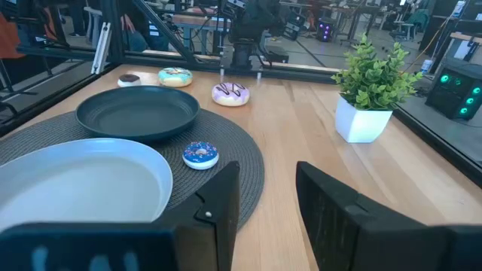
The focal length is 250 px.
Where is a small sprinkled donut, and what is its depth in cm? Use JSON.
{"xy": [230, 92], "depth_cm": 52.2}
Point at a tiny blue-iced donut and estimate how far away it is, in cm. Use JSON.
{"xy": [199, 155], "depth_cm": 33.3}
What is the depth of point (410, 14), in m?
3.216
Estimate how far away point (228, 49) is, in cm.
71.3
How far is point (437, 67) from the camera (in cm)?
332.1
